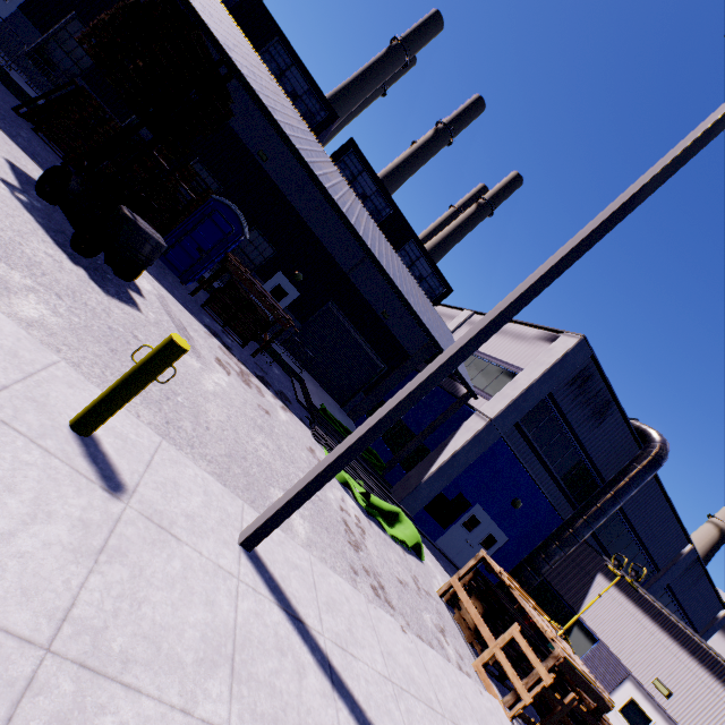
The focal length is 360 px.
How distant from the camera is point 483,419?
14.5 metres

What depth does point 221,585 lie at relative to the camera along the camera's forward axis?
3318mm

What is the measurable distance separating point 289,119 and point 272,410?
35.3 feet

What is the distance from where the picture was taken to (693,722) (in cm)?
1116

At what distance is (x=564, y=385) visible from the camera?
49.5ft

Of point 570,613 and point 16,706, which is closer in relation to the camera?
point 16,706

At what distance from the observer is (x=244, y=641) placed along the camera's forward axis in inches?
120

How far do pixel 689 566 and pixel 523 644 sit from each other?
2134 cm

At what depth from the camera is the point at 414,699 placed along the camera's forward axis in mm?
4648

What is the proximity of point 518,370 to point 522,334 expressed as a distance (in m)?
2.59

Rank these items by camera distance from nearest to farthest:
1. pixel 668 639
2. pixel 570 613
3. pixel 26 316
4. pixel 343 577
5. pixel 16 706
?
pixel 16 706, pixel 26 316, pixel 343 577, pixel 668 639, pixel 570 613

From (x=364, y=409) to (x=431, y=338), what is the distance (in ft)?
26.3

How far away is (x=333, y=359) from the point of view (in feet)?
65.8

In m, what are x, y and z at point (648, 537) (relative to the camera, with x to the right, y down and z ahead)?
(15.24, 9.32, 19.31)

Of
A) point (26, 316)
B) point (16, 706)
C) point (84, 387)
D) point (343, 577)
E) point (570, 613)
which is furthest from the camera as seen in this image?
point (570, 613)

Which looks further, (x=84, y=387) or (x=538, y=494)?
(x=538, y=494)

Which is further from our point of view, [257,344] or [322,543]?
[257,344]

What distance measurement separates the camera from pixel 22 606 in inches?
77.7

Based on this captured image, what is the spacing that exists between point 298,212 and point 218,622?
56.8 feet

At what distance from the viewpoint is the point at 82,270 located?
6.20 metres

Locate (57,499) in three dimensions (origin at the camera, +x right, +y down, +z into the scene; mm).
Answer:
(-2191, 980, 2602)

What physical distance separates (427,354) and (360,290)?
5.40m

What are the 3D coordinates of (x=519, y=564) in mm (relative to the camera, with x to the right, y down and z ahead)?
(7074, 9117, 16344)
